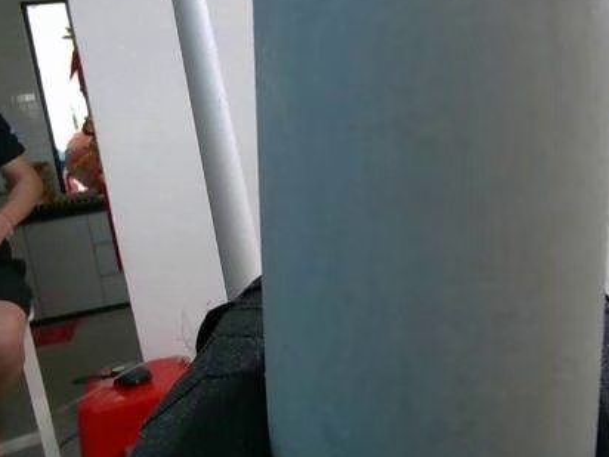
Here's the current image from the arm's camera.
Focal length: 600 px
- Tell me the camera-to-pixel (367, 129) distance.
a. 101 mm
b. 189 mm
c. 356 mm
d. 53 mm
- d
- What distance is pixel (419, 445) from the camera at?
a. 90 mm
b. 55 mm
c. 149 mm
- b
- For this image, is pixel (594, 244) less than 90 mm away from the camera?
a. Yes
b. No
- a
